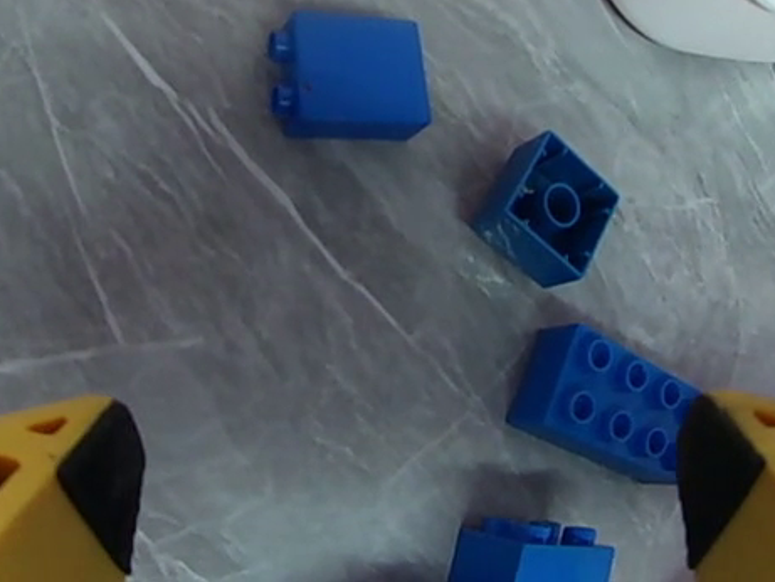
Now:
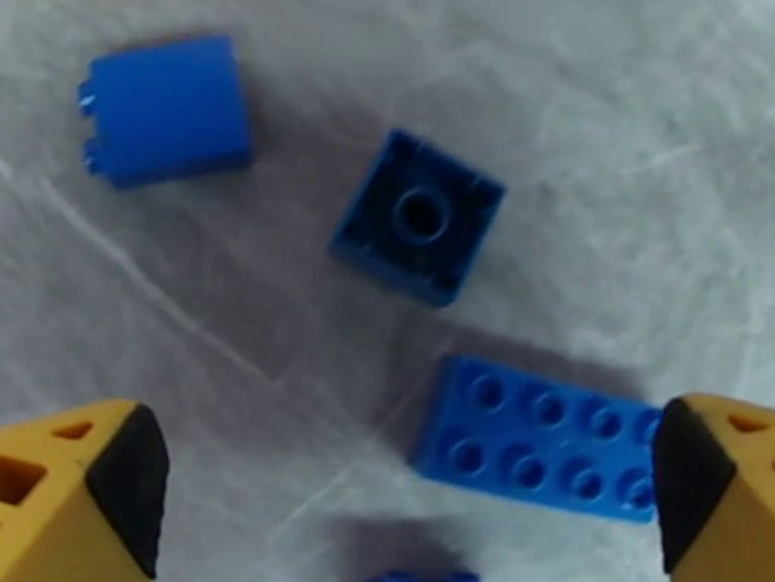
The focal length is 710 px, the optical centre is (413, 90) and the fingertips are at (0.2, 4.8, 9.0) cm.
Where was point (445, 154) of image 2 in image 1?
[582, 160]
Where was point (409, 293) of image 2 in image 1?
[538, 268]
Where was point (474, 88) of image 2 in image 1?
[574, 117]
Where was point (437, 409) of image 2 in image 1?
[556, 367]
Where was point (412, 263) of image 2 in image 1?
[553, 242]
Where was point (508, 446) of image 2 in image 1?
[608, 402]
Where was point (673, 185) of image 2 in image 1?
[697, 226]
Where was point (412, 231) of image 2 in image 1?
[553, 217]
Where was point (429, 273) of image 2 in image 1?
[565, 252]
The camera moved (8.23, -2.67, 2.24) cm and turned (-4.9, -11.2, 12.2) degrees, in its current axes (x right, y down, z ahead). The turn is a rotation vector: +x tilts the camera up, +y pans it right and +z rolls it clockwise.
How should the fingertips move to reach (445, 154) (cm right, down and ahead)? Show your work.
Same point in image 1: (582, 160)
Lens distortion: small
Corrected for the turn = (582, 160) rotated by (4.9, 11.2, -12.2) degrees = (742, 47)
Parallax in x = 742 - 445 = 297 px
Pixels from centre = 742 - 413 = 329 px
Depth = (focal length × move right - pixels from centre × move ahead) / parallax = (710 × 8.23 - 329 × 2.24) / 297 = (5843.3 - 736.96) / 297 = 5106.34 / 297 = 17.2 cm
Right of the camera = (x - centre x) × depth / focal length = (445 - 413) × 17.2 / 710 = 0.8 cm
Down from the camera = (y - centre y) × depth / focal length = (154 - 90) × 17.2 / 710 = 1.6 cm
Offset = (right, down, depth) - fingertips = (0.8, 1.6, 17.2) - (0.2, 4.8, 9.0) = (0.6, -3.2, 8.2) cm
Between the fingers? no
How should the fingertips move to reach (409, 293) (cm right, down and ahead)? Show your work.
Same point in image 1: (538, 268)
Lens distortion: small
Corrected for the turn = (538, 268) rotated by (4.9, 11.2, -12.2) degrees = (715, 167)
Parallax in x = 715 - 409 = 306 px
Pixels from centre = 715 - 413 = 302 px
Depth = (focal length × move right - pixels from centre × move ahead) / parallax = (710 × 8.23 - 302 × 2.24) / 306 = (5843.3 - 676.48) / 306 = 5166.82 / 306 = 16.9 cm
Right of the camera ≈ -0.1 cm
Down from the camera ≈ 5.0 cm
Offset = (right, down, depth) - fingertips = (-0.1, 5.0, 16.9) - (0.2, 4.8, 9.0) = (-0.3, 0.2, 7.9) cm
Between the fingers? no
